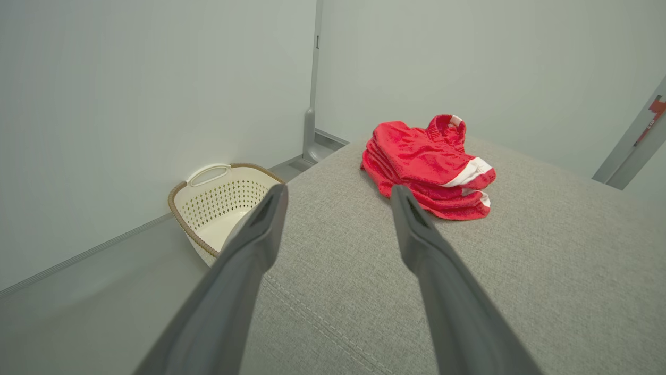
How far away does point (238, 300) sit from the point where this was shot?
It's roughly 0.065 meters from the lens.
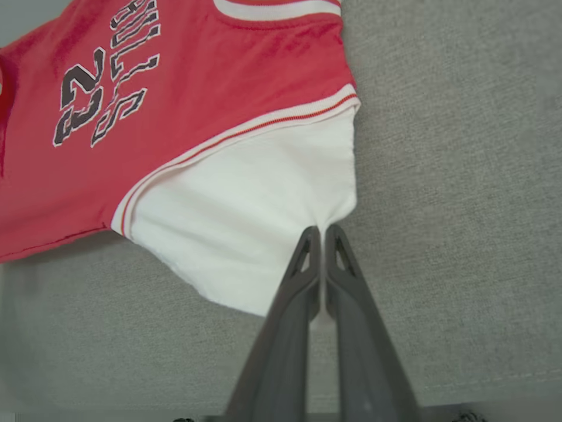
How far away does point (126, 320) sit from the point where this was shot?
It's roughly 0.241 meters from the lens.
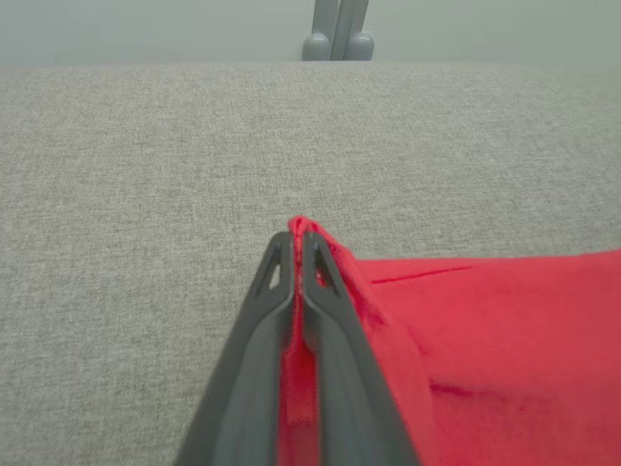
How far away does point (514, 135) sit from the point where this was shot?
It's roughly 0.208 meters from the lens.
